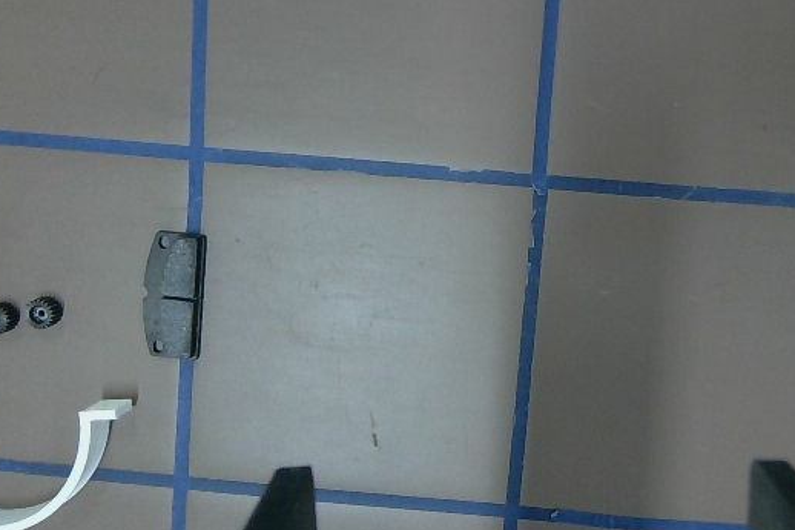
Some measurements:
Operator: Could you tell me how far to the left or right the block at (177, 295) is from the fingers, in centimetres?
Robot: left: 22.1 cm
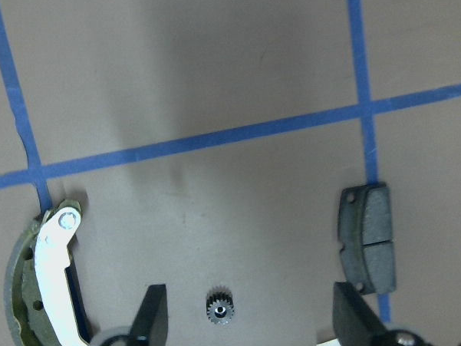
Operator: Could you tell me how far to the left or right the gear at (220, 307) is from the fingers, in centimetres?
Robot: left: 1.4 cm
